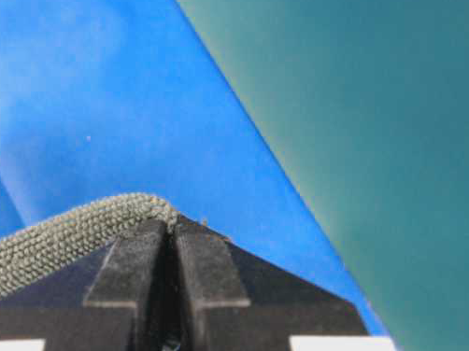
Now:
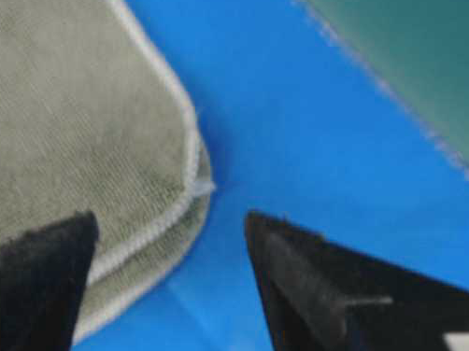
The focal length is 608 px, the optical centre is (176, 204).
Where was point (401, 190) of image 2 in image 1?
out of view
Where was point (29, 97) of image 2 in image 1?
out of view
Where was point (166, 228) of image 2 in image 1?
out of view
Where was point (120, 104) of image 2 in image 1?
out of view
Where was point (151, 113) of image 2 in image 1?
out of view
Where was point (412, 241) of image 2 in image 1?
out of view
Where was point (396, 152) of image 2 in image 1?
out of view
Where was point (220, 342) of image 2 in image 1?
out of view
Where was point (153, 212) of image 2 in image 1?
out of view
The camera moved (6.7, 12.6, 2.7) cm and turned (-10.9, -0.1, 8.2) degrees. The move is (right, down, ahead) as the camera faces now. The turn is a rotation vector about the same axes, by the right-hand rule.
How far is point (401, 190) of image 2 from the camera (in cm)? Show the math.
In image 1: out of view, so can't triangulate
Depth ≈ 24.7 cm
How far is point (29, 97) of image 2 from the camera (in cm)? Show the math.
In image 1: out of view, so can't triangulate
Depth ≈ 23.9 cm
